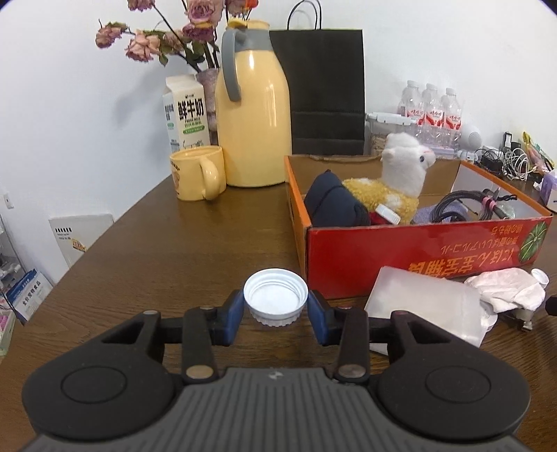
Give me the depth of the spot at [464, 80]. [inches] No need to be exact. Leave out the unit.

20

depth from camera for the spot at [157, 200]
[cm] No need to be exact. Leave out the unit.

44

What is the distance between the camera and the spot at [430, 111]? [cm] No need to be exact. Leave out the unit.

55

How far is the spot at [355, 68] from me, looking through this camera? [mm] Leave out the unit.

460

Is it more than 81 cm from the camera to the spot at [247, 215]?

No.

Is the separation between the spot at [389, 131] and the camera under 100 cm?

Yes.

